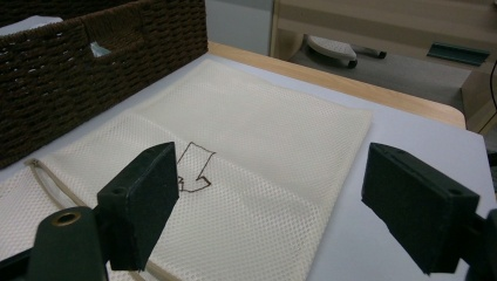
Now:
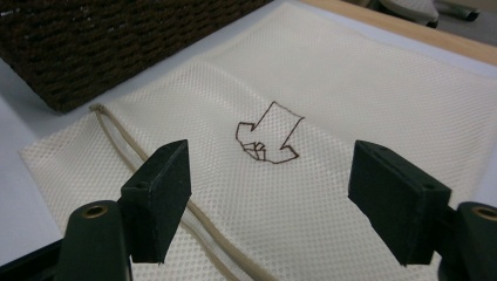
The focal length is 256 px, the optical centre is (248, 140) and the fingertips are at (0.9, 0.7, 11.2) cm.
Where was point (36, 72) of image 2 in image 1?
out of view
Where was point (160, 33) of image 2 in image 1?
[93, 93]
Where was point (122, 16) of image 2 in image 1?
[55, 83]
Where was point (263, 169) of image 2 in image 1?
[180, 197]
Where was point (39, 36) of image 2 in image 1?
out of view
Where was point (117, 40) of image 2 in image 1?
[52, 102]
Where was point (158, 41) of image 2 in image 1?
[92, 100]
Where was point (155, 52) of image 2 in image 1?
[89, 109]
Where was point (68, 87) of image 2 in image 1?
[2, 146]
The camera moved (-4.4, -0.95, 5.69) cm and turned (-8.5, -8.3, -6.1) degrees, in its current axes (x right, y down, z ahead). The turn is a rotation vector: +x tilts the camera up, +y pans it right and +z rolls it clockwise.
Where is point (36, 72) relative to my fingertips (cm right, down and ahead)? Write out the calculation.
In image 1: out of view, so can't triangulate
Depth by eye ~ 21.5 cm
Right of the camera ~ -18.0 cm
Down from the camera ~ -5.8 cm
Offset = (right, down, depth) - fingertips = (-18.0, -5.8, 21.5) - (0.9, 0.7, 11.2) = (-18.9, -6.5, 10.3) cm
Is that point where the fingertips would close? no
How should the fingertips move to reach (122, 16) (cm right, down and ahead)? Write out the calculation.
In image 1: (55, 83)
Lens distortion: small
Without the rotation = (55, 83) rotated by (8.5, 8.3, 6.1) degrees = (109, 31)
Parallax in y = 31 - 16 = 15 px
Pixels from centre = 31 - 140 = -109 px
Depth = (focal length * move down - pixels from centre * move ahead) / parallax = (256 * (-0.95) - (-109) * 5.69) / 15 = (-243.2 - (-620.21)) / 15 = 377.01 / 15 = 25.1 cm
Right of the camera ~ -12.5 cm
Down from the camera ~ -12.2 cm
Offset = (right, down, depth) - fingertips = (-12.5, -12.2, 25.1) - (0.9, 0.7, 11.2) = (-13.4, -12.9, 13.9) cm
Is that point where the fingertips would close? no
